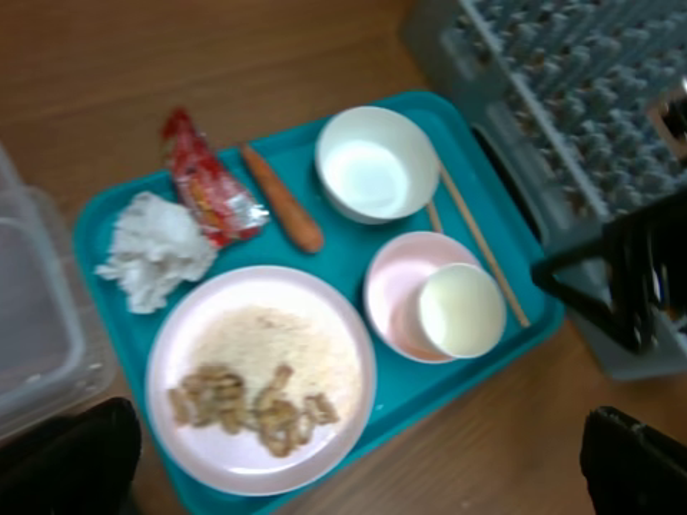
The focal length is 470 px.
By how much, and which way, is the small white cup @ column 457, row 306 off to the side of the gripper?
79 mm to the right

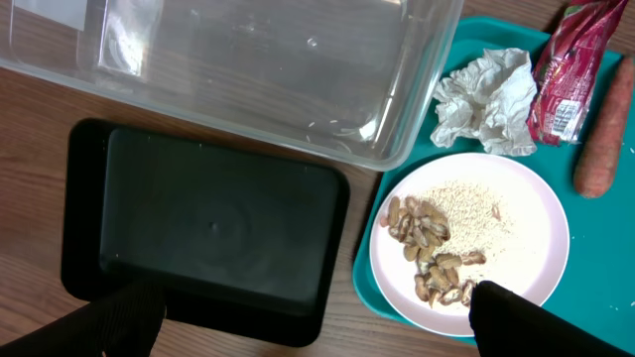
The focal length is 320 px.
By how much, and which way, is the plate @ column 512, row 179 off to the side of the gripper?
184 mm to the right

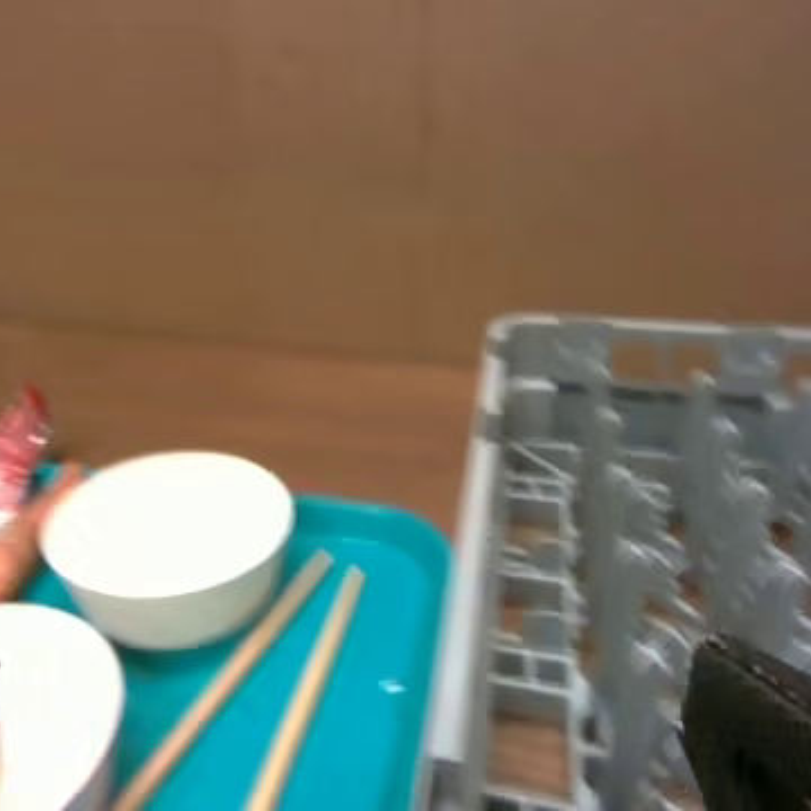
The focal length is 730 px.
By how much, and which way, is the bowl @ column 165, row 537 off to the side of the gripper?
89 mm to the left

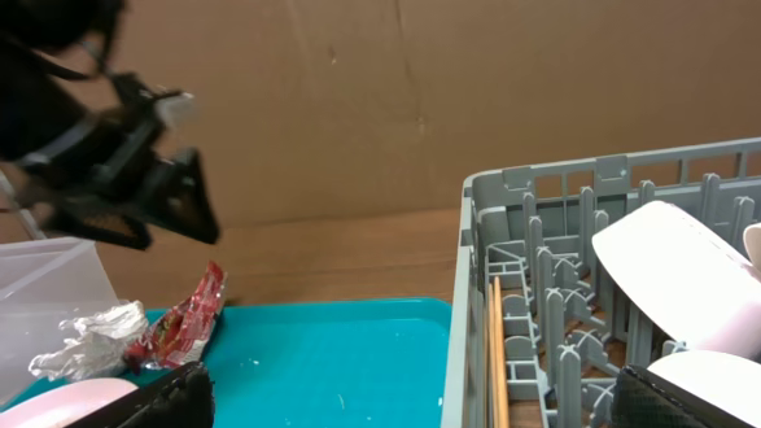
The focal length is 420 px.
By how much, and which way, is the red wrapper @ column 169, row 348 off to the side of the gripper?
239 mm to the left

